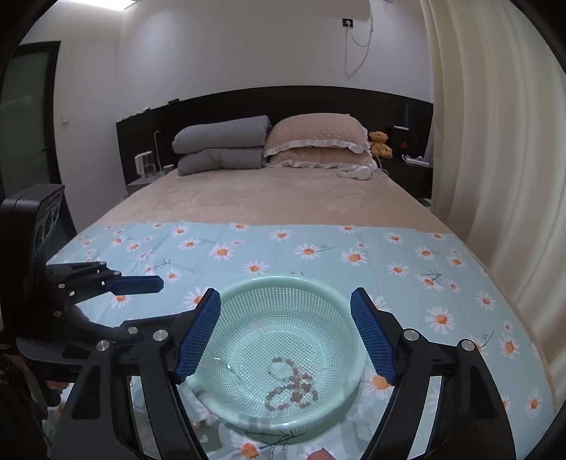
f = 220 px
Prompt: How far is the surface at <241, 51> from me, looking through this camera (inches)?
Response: Approx. 51in

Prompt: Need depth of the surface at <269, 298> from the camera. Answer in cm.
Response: Approx. 31cm

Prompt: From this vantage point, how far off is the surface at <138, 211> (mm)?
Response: Approx. 806mm

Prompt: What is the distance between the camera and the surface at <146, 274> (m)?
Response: Approx. 0.41m

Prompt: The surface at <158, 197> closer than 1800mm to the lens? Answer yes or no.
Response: Yes

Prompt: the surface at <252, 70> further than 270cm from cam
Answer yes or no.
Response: No

